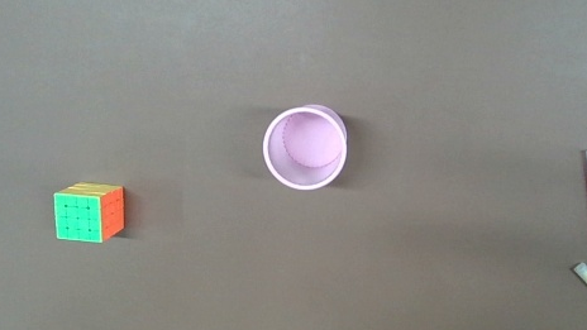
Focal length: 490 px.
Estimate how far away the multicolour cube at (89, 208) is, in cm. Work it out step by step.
True size ≈ 7.5 cm
Edges: (89, 183), (89, 240)
Size in the image = 240 - 183 = 57 px
Depth = focal length · true size / size in the image = 490 · 7.5 / 57 = 64.5 cm
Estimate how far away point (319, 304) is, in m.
0.67
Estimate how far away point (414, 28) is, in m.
0.58
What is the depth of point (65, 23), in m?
0.61
